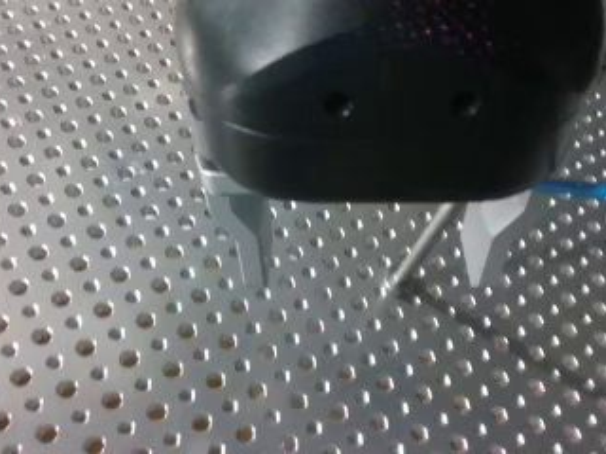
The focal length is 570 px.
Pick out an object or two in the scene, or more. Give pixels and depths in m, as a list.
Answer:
- thin upright post (425, 248): 0.279 m

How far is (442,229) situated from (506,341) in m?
0.09

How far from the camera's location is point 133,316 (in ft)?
0.91

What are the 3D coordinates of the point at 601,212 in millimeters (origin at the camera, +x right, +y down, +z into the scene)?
(195, -9, 370)

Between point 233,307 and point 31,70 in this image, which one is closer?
point 233,307

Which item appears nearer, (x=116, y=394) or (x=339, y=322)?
(x=116, y=394)

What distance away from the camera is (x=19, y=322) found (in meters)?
0.27

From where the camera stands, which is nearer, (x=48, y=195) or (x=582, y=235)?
(x=48, y=195)

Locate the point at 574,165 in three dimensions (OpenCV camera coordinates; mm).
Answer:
(186, -42, 390)

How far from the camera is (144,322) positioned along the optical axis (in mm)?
281

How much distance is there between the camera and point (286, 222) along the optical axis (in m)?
0.32

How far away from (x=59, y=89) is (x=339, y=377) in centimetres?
23.0

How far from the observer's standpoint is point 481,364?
298 mm

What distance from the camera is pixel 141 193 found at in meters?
0.32

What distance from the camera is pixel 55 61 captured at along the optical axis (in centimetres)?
35.6

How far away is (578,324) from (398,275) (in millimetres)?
112

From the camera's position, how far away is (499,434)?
0.916ft

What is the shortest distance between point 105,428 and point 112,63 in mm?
221
